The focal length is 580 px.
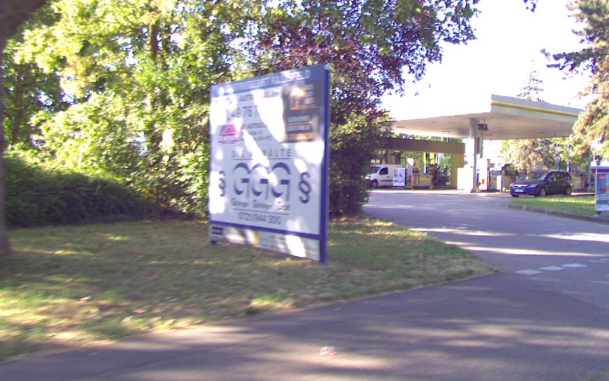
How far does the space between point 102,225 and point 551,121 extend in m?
36.4

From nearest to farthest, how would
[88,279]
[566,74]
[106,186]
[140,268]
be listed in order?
[88,279], [140,268], [106,186], [566,74]

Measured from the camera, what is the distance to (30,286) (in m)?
6.50

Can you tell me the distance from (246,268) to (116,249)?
3.12 m

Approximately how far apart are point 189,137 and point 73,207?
3338 mm

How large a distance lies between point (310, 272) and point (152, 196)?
9.36 metres

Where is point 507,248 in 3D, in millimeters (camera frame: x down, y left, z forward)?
(1109, -4049, 11678)

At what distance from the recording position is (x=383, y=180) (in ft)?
142

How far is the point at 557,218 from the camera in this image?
1863cm

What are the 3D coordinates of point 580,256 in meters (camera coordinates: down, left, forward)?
(1.16, -5.03, 10.71)

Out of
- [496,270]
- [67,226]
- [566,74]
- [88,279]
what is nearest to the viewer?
[88,279]

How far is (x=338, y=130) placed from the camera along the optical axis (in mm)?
15442

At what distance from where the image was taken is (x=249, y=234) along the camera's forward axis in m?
9.97

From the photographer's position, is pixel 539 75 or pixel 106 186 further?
pixel 539 75

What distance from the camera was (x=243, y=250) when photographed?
9905 millimetres

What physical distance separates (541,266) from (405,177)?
33.0m

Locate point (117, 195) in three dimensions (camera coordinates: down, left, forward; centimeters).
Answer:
(14, 498, 1514)

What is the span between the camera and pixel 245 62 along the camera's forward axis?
14911 millimetres

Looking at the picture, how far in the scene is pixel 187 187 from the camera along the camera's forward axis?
605 inches

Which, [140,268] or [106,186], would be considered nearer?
[140,268]

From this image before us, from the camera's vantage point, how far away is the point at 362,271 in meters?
8.19

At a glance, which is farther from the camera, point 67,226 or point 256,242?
point 67,226

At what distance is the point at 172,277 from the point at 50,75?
54.7ft
